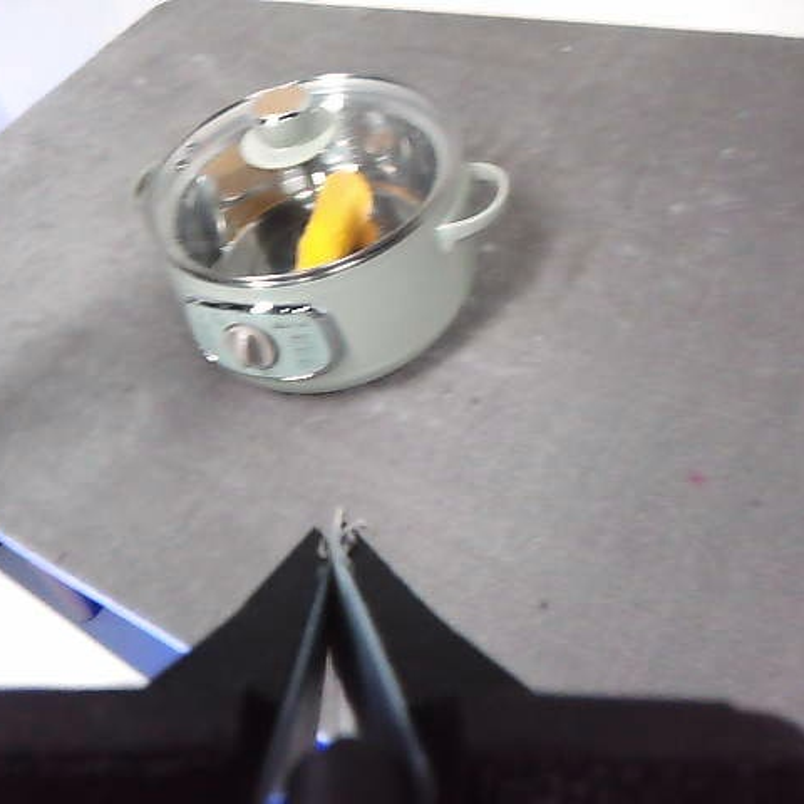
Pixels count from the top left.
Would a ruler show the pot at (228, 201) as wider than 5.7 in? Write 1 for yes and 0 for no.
1
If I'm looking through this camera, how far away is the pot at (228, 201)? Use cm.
It's roughly 63.2 cm from the lens.
